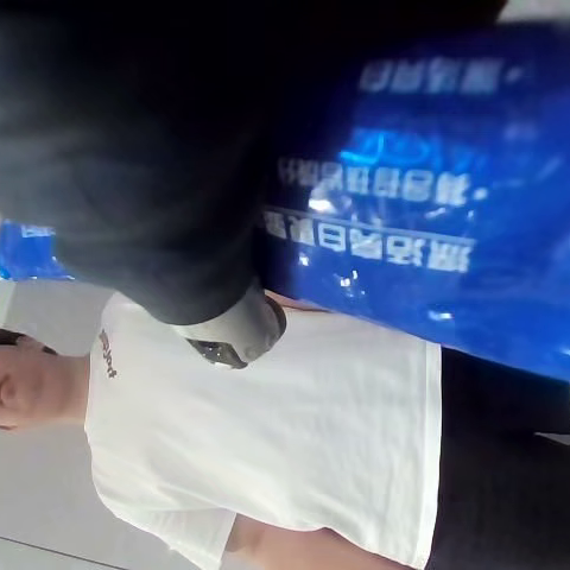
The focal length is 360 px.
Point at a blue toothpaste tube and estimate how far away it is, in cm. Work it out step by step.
Location: (455, 226)
Endpoints: (449, 37), (449, 346)
Span in the image = 346 - 37 = 309 px
Physical span: about 5.5 cm
Distance from the camera = focal length * physical span / span in the image = 360 * 5.5 / 309 = 6.4 cm
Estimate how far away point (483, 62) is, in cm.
5.2
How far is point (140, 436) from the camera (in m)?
0.547
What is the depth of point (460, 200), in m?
0.060
